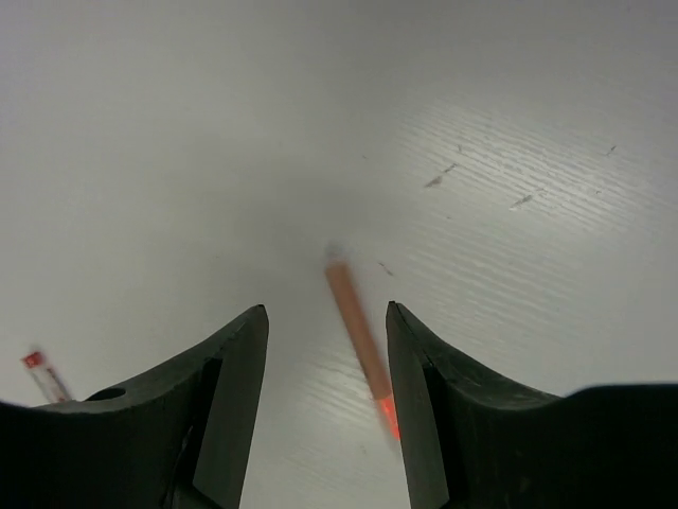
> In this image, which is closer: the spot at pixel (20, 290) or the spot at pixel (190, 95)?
the spot at pixel (190, 95)
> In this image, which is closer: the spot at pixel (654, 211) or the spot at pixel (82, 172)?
the spot at pixel (654, 211)
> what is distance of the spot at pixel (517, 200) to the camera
8.1 inches
